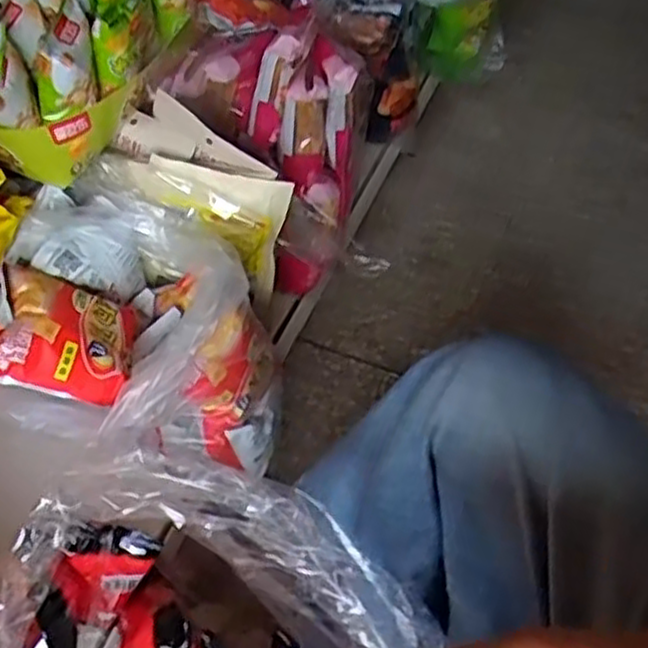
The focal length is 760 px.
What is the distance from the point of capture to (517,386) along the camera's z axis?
21.46 inches

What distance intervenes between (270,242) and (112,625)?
0.38m

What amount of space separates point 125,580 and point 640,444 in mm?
401

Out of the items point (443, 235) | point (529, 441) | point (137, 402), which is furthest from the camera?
point (443, 235)

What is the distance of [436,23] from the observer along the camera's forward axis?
108.4 centimetres

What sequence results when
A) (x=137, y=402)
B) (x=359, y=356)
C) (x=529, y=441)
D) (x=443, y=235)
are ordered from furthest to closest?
(x=443, y=235)
(x=359, y=356)
(x=137, y=402)
(x=529, y=441)

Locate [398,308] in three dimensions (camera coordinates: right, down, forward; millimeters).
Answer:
(106, -25, 1102)

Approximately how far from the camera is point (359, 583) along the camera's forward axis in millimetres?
548

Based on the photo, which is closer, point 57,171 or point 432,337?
point 57,171

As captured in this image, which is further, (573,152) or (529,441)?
(573,152)

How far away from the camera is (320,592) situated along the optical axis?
537 mm

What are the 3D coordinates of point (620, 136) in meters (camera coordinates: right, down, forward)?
(0.492, -0.314, 1.268)

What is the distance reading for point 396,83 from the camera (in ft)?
3.37

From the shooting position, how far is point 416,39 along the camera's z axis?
3.571ft

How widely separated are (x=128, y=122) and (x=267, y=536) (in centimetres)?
44.2

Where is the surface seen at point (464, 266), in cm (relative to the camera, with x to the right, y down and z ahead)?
(20.9, -8.8, 114.7)

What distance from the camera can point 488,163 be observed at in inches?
49.90

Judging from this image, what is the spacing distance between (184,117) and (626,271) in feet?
2.33

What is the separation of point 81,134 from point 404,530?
45.0 centimetres

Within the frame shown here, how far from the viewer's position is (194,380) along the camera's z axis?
0.68m

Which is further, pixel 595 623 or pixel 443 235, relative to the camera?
pixel 443 235

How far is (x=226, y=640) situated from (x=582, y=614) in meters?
0.40

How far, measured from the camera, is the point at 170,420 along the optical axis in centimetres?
70.7
